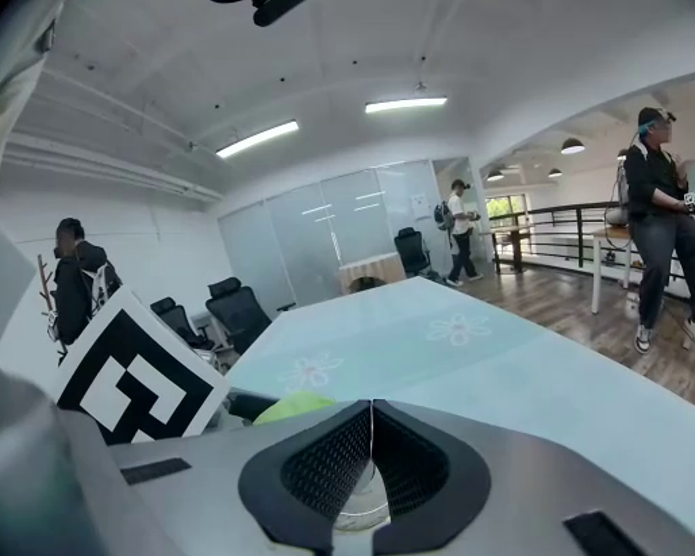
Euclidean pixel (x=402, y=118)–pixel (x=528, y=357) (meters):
4.21
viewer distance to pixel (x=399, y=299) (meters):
0.77
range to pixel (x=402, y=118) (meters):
3.12
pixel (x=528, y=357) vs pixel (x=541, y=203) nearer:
pixel (x=528, y=357)
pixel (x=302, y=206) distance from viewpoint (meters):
3.45
